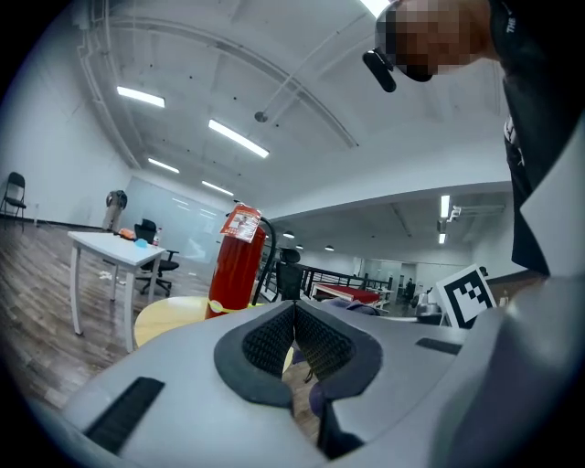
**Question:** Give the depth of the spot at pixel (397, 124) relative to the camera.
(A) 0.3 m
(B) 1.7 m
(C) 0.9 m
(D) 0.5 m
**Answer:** (B)

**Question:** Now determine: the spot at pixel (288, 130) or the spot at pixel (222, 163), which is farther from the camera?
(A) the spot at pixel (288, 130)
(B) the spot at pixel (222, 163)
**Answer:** (B)

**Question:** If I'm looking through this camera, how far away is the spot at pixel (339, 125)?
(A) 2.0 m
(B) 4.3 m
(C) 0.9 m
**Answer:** (A)

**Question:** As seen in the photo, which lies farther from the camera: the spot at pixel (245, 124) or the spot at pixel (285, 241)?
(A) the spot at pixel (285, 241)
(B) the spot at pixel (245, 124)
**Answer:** (A)

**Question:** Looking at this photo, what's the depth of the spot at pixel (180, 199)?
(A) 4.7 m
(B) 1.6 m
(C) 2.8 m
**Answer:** (A)

